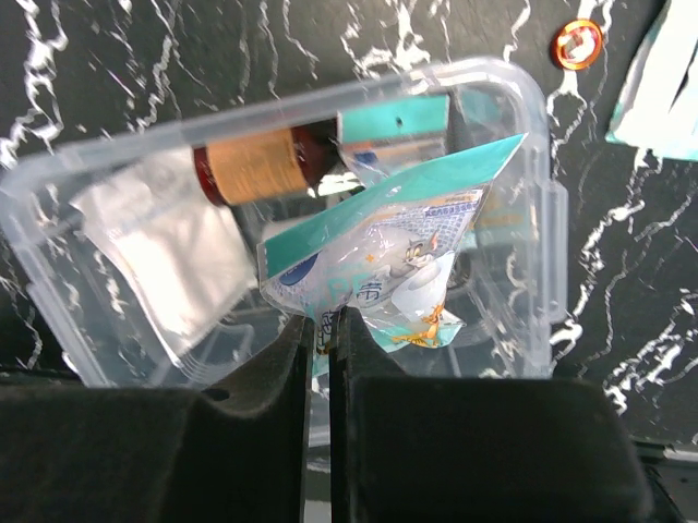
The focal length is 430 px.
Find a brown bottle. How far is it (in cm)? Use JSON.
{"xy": [269, 163], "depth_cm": 23.5}
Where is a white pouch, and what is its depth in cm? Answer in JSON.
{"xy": [176, 245], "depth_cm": 25.8}
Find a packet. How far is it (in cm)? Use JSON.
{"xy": [388, 136], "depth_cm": 25.2}
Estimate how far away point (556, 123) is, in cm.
26.5
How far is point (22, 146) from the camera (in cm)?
27.9
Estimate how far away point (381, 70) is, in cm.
25.4
